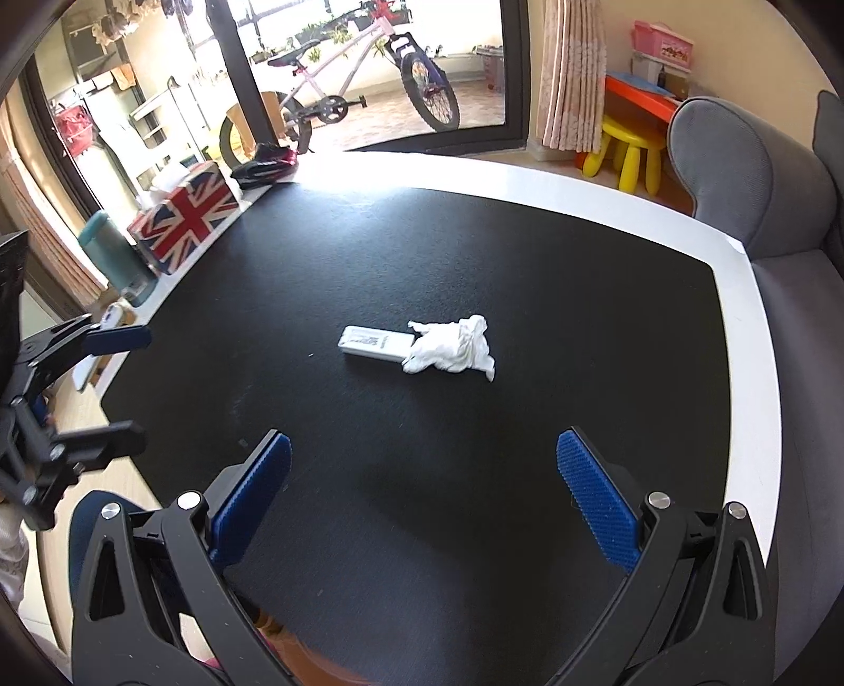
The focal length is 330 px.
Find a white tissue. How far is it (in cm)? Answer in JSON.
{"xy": [455, 346], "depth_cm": 20.9}
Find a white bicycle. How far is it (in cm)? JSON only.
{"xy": [426, 84], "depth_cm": 120.9}
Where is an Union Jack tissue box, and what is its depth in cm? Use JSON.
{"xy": [174, 227], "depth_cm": 35.1}
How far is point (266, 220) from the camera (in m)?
0.396
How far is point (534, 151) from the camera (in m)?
1.200
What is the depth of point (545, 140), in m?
1.022
